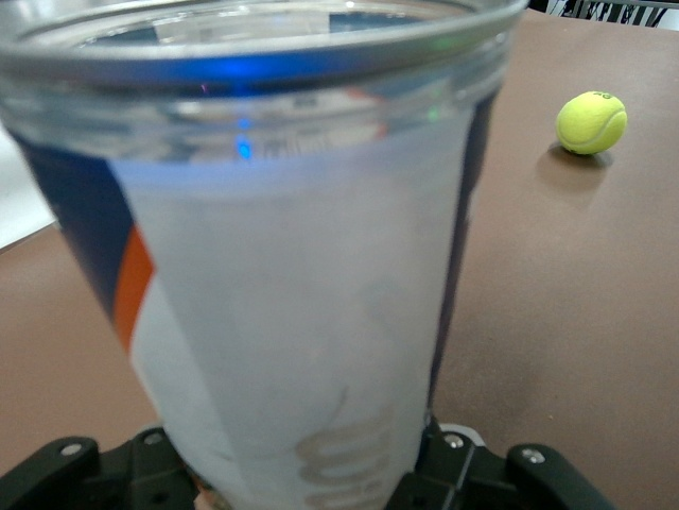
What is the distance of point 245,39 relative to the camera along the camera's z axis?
134 millimetres

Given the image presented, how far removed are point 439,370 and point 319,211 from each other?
21.4cm

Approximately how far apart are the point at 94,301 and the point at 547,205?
1.341ft

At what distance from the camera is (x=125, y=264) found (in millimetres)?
66

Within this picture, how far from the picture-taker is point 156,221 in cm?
6.1

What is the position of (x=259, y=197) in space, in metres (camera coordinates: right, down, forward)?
(-0.012, -0.009, 0.059)

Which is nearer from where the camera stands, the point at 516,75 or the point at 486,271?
the point at 486,271

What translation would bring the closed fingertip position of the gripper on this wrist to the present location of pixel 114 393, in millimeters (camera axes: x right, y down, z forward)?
(-133, 21, 90)

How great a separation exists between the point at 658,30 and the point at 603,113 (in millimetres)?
678

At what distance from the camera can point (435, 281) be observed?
16.1cm

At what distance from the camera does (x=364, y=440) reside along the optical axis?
8.6 cm

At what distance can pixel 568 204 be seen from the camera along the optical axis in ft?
1.313

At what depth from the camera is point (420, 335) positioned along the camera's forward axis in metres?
0.139

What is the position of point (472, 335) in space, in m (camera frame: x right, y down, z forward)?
(0.090, 0.053, 0.285)

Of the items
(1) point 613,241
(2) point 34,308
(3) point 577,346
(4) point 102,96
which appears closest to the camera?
(4) point 102,96

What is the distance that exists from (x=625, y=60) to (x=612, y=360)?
2.313ft

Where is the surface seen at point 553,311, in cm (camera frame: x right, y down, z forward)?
(15.4, 3.8, 30.0)

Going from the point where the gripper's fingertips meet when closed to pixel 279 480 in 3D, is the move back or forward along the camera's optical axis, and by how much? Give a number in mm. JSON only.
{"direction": "back", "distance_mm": 76}

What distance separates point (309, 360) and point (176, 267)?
0.028 metres

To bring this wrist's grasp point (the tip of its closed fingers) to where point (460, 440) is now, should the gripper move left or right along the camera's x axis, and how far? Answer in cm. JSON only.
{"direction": "right", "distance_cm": 4.3}

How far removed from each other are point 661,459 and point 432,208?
0.243 metres

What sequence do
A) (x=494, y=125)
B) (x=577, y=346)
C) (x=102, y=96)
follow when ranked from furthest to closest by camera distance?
1. (x=494, y=125)
2. (x=577, y=346)
3. (x=102, y=96)

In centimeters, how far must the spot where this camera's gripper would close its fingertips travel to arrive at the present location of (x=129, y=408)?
14.8

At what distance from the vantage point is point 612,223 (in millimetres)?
378

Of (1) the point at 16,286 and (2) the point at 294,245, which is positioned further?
(1) the point at 16,286

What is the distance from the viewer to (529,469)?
0.326 ft
